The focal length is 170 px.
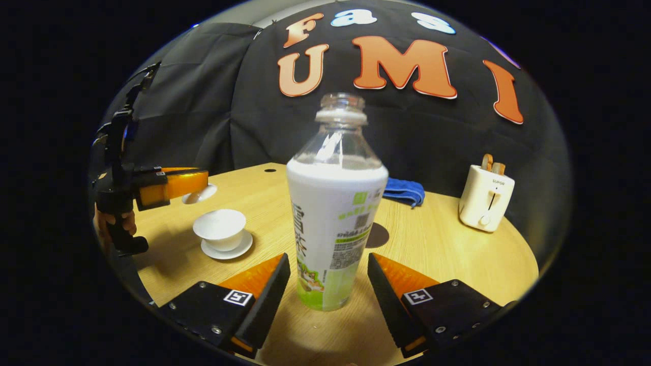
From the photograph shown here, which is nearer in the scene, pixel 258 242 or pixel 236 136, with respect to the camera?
pixel 258 242

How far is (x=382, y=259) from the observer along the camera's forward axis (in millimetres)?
126

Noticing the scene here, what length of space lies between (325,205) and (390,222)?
0.964 ft

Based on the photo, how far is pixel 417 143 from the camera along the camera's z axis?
1.465ft

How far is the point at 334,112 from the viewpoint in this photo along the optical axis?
88 millimetres

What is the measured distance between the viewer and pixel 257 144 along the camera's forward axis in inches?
29.58

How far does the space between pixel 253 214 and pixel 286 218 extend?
3.14 inches

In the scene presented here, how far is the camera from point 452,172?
0.417 metres

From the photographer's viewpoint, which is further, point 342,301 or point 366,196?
point 342,301

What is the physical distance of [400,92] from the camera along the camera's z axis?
40.1cm

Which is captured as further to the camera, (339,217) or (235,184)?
(235,184)

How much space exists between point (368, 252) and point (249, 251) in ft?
0.650

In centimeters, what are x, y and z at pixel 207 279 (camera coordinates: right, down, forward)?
(-17.7, 15.6, 15.2)

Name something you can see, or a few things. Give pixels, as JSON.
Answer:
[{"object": "uncapped water bottle", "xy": [335, 218]}, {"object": "lid", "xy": [200, 194]}, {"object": "uncovered white teacup", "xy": [219, 228]}]

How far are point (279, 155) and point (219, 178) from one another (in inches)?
11.64

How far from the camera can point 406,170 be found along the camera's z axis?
0.502 metres

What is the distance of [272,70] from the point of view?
1.837 feet

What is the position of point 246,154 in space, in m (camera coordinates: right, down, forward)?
(-0.449, -0.205, 0.815)
